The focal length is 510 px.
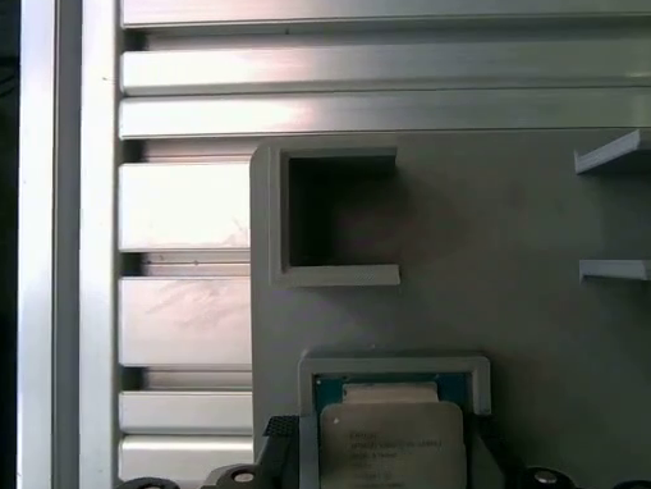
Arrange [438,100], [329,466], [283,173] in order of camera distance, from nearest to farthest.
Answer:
1. [283,173]
2. [329,466]
3. [438,100]

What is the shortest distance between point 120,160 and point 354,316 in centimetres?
10.0

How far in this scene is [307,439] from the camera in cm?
15.4

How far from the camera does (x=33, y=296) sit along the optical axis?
183 millimetres

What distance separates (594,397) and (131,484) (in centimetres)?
13.7

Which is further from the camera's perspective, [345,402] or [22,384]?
[22,384]

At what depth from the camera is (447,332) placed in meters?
0.164

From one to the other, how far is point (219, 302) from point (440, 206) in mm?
82

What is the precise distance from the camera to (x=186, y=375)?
180mm

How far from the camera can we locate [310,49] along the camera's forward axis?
0.177 metres

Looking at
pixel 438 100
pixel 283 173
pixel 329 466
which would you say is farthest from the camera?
pixel 438 100

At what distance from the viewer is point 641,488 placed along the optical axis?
4.08 inches

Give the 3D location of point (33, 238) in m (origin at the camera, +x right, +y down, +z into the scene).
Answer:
(-0.103, -0.002, 0.184)

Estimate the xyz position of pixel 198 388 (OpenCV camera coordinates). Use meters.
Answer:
(-0.044, 0.050, 0.180)

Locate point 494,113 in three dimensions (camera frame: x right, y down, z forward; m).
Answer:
(0.058, -0.045, 0.170)

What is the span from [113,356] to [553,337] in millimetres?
150

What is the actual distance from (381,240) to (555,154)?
6.4 centimetres

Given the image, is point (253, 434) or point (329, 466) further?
point (253, 434)

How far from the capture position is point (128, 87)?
182 millimetres

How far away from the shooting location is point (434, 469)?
0.148 m

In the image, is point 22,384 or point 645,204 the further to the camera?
point 22,384

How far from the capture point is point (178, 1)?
0.181m

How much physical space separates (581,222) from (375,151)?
3.10 inches
